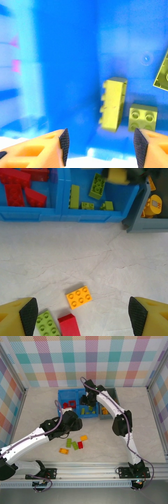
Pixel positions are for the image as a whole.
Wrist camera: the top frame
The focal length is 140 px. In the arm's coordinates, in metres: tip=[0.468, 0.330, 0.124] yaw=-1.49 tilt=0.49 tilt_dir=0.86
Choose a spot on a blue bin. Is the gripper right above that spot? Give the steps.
Blue bin: pixel (69, 70)
Where the gripper would land: (124, 104)
Error right in the picture ≈ -0.040 m
Error up in the picture ≈ 0.044 m
Picture right, in the arm's axes = (cos(yaw), sin(yaw)) = (cos(-1.49), sin(-1.49)) = (0.081, -0.997)
Picture up, in the arm's axes = (-sin(yaw), cos(yaw)) = (0.997, 0.081)
Move = error right × picture right + error up × picture up = -0.040 × (0.081, -0.997) + 0.044 × (0.997, 0.081) = (0.041, 0.043) m
Target = tip + move = (0.468, 0.330) + (0.041, 0.043) = (0.509, 0.373) m
Length of the move = √(0.041² + 0.043²) = 0.059 m
Lined up (within 0.02 m)? 0.059 ≥ 0.02, so no
